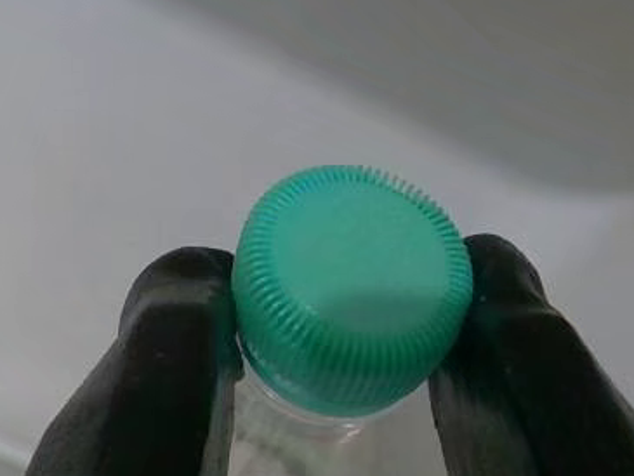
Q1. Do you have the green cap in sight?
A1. Yep.

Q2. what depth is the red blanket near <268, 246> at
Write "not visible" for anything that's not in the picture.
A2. not visible

